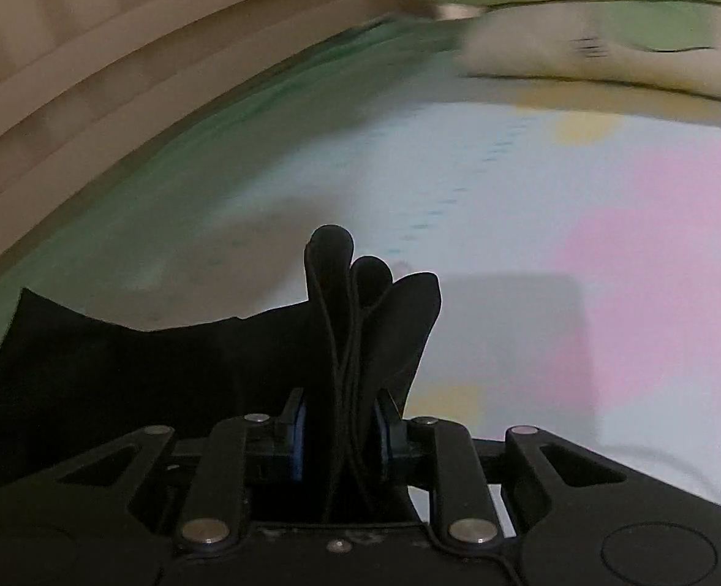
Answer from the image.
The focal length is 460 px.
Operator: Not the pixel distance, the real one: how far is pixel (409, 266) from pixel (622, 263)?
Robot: ~14.7 centimetres
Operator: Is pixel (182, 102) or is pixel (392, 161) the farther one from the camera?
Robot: pixel (182, 102)
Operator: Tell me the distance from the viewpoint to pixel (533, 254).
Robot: ~29.1 centimetres
